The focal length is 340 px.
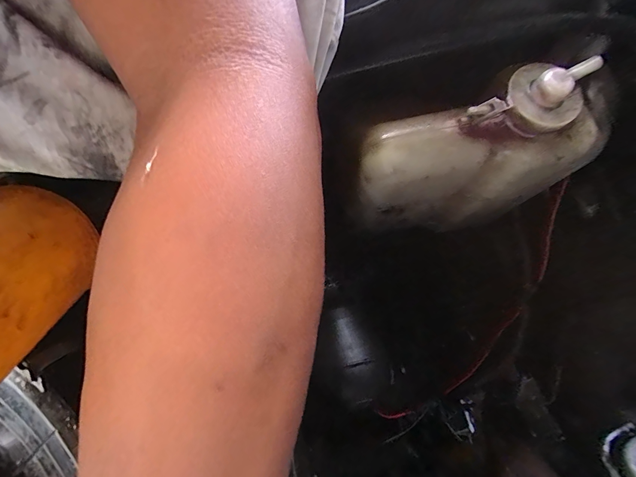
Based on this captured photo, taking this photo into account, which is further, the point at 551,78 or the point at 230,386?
the point at 551,78

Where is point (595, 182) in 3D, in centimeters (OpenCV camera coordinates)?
(29.1, -5.8, 35.9)

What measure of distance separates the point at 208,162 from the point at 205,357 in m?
0.059

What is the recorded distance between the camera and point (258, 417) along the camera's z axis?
110 millimetres

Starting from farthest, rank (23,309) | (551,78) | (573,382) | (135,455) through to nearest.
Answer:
(573,382)
(551,78)
(23,309)
(135,455)

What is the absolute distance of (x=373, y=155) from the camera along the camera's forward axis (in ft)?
0.733

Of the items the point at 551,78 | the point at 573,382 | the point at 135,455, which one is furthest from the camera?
the point at 573,382

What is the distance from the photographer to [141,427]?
0.100 meters

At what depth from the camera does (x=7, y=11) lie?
0.548 feet

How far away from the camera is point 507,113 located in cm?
21.4

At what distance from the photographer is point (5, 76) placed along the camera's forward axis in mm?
176

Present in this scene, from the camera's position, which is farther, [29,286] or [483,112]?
[483,112]

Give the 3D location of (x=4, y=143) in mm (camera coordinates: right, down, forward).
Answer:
(-176, -54, 192)

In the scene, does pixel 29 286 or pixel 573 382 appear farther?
pixel 573 382

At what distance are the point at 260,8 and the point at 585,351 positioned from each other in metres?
0.623

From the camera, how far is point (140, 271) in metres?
0.103

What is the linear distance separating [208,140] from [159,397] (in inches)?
3.12

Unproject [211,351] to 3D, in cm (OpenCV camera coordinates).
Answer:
(-3.1, 3.3, 10.1)

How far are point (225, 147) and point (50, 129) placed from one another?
0.139 metres

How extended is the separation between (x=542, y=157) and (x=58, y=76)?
0.292 meters

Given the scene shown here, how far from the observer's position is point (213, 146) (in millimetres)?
109

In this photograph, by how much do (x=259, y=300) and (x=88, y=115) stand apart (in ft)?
0.484

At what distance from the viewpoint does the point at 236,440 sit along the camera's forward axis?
10.5 cm
